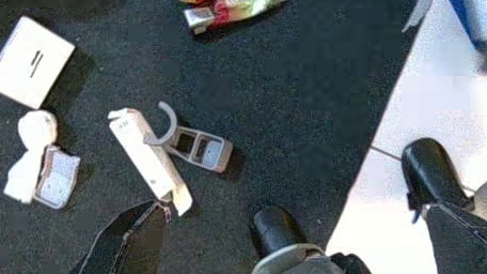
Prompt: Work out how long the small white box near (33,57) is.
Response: About 105 millimetres.

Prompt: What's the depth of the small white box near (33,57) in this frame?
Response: About 577 millimetres.

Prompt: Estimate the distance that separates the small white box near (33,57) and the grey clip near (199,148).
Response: About 251 millimetres.

